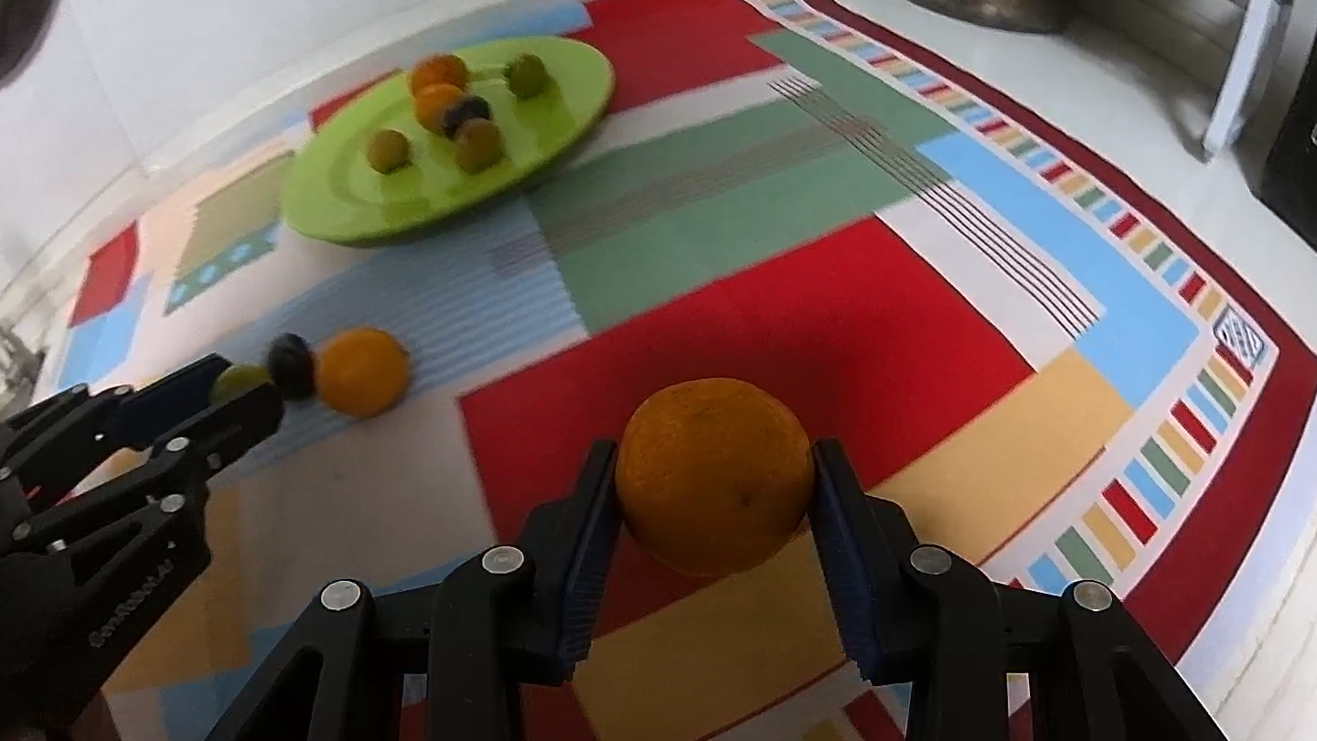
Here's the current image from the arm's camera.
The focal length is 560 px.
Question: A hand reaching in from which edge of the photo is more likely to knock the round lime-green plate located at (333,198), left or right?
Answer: left

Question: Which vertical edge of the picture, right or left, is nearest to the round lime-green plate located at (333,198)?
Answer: left

